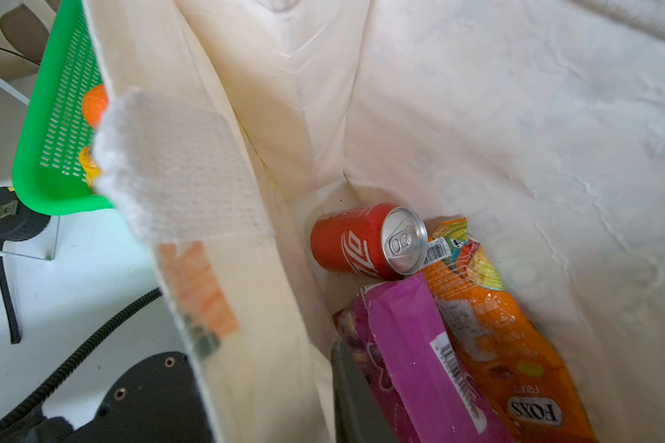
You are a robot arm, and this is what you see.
(1) If the orange located at (95, 100) and the magenta packet located at (454, 420) traded places in a tray, with the orange located at (95, 100) moving to where the magenta packet located at (454, 420) is, which way in the image would the orange located at (95, 100) move, right or left?
(1) left (2) right
Solution: 2
(2) Reading across the image the way English is read, which one comes later, the magenta packet located at (454, 420) or the orange located at (95, 100)?
(1) the orange (2) the magenta packet
Solution: 2
(3) If the orange located at (95, 100) and the magenta packet located at (454, 420) were lined up directly in front of the lens without changing how far each is from it, which would stay fully visible, the magenta packet located at (454, 420) or the orange located at (95, 100)?
(1) the orange (2) the magenta packet
Solution: 2
(4) Pulled directly away from the camera, would the magenta packet located at (454, 420) lead the way ahead of the orange located at (95, 100)?
(1) no (2) yes
Solution: 1
